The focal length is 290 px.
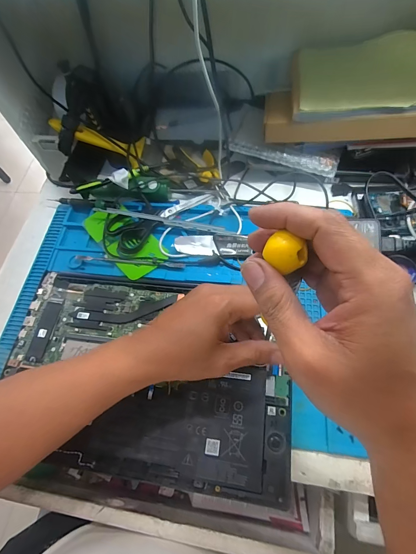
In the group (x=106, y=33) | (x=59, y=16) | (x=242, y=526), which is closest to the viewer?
(x=242, y=526)

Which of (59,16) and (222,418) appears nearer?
(222,418)

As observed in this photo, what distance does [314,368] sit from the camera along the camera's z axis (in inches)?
5.89

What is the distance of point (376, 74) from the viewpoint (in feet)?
1.262

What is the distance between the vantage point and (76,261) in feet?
1.448

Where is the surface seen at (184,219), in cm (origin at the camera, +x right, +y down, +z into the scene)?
(-3.6, -9.0, 45.5)

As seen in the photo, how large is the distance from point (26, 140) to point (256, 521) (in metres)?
0.623

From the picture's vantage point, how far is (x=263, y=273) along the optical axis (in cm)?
17.9

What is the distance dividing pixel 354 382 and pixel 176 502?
35.1cm

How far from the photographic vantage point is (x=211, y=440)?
0.311m

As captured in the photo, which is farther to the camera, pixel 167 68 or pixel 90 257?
pixel 167 68

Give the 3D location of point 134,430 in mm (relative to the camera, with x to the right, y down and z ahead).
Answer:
(-82, 170, 323)

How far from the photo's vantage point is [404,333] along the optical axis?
14.0 cm

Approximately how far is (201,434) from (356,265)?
25.7cm

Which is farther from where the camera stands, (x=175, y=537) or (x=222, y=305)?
(x=175, y=537)

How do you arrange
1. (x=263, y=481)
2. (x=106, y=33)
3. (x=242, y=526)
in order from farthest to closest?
(x=106, y=33)
(x=242, y=526)
(x=263, y=481)

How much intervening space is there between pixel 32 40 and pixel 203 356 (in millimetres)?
492

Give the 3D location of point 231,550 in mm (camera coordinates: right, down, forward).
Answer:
(24, 281, 299)

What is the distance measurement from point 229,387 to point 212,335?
10.8cm

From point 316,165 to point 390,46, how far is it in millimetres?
164

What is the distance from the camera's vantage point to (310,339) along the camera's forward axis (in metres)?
0.157

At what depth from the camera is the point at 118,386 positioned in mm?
268

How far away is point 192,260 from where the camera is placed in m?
0.419
